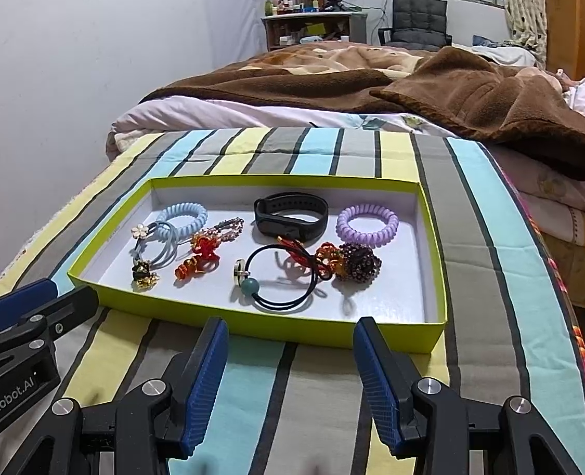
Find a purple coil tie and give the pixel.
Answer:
[366, 219]

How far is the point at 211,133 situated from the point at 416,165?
1.046 ft

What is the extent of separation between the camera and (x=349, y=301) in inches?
8.51

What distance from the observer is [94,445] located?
58mm

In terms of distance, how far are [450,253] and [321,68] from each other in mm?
844

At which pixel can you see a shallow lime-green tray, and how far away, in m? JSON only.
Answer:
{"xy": [259, 320], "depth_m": 0.182}

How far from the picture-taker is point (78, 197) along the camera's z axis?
379 mm

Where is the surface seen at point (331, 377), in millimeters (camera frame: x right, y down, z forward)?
(23, 82, 175)

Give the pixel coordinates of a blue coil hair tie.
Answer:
(184, 209)

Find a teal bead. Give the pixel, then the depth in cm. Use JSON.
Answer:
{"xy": [249, 287], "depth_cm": 22.1}

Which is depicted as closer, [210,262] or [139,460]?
[139,460]

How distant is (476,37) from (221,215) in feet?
8.754

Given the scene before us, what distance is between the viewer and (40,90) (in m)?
0.895

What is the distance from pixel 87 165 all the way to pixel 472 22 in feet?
9.084

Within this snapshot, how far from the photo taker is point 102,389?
0.172 metres

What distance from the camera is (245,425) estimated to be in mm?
156

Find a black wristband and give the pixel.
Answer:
[290,211]

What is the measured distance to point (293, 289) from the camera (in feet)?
0.751

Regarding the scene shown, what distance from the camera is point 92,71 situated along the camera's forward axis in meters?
1.094

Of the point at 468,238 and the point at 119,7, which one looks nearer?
the point at 468,238

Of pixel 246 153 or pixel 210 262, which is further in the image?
pixel 246 153

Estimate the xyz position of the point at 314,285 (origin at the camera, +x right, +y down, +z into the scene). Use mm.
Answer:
(15, 33, 220)
